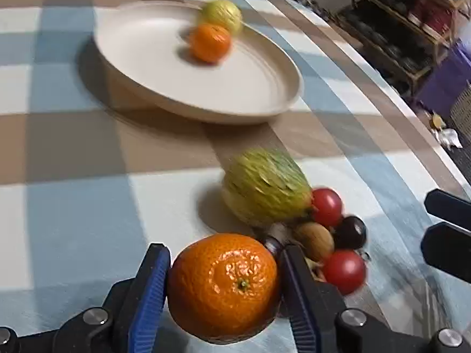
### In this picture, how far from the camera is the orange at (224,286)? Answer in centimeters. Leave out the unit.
10.3

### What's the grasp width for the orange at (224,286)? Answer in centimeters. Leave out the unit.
4.0

